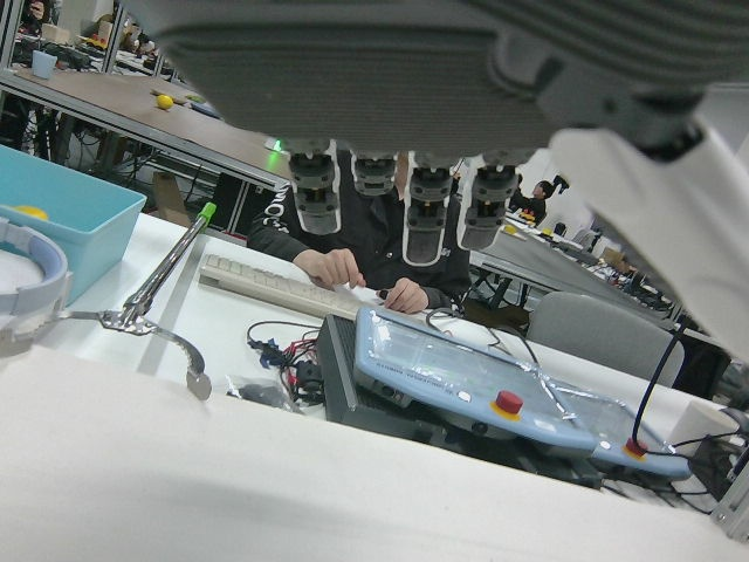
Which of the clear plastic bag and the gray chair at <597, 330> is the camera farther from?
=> the gray chair
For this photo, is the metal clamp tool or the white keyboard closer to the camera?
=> the metal clamp tool
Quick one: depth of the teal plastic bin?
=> 79.7cm
